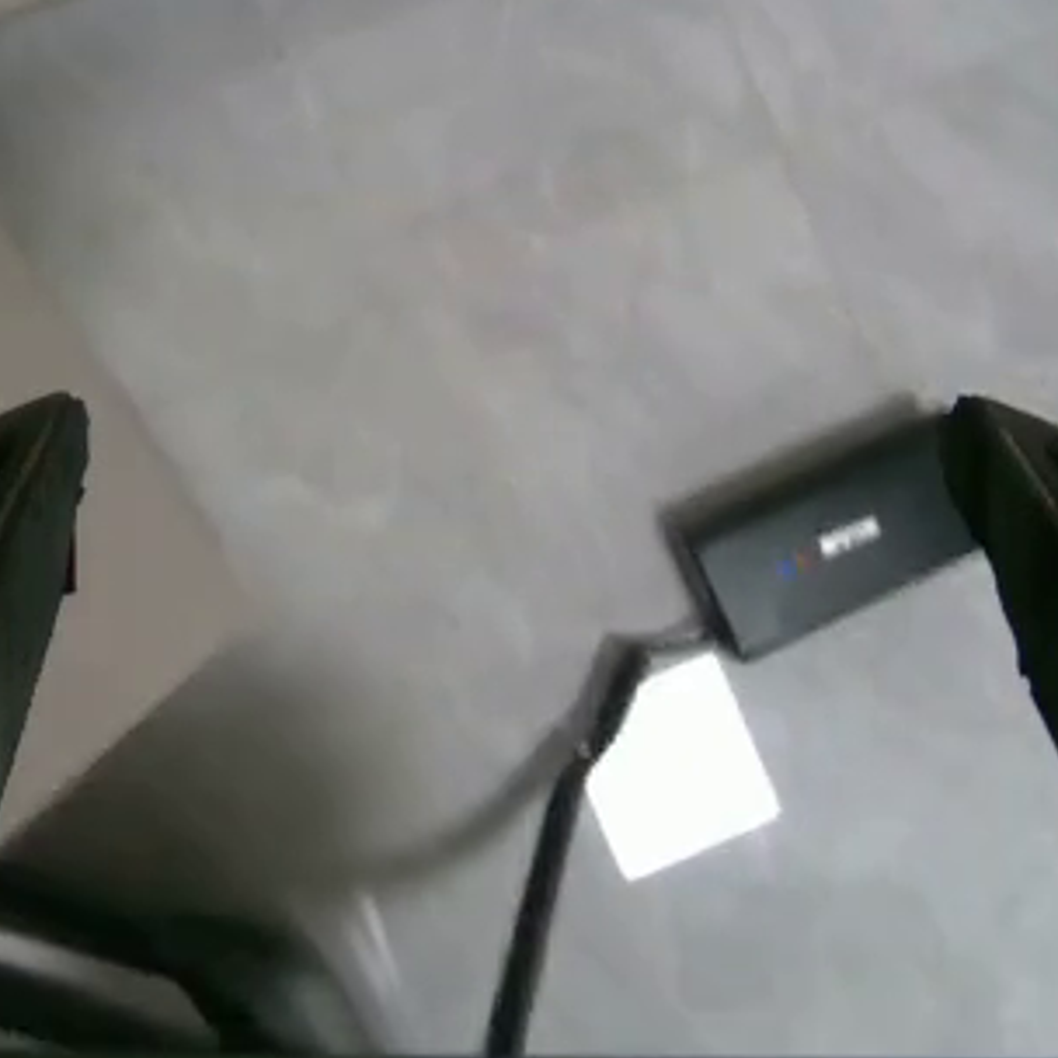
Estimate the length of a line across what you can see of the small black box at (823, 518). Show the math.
True span ≈ 9.7 cm
Edge pixels: (802, 469), (861, 602)
Apparent span = √((861 - 802)² + (602 - 469)²) = 145 px
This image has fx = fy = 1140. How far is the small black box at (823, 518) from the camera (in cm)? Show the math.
Distance = focal length × true span / apparent span = 1140 × 9.7 / 145 = 76.3 cm
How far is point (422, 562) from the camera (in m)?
0.786
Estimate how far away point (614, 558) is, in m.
0.795
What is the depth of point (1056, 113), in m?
0.818
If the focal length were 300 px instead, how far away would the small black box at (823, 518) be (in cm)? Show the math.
Distance = focal length × true span / apparent span = 300 × 9.7 / 145 = 20.1 cm
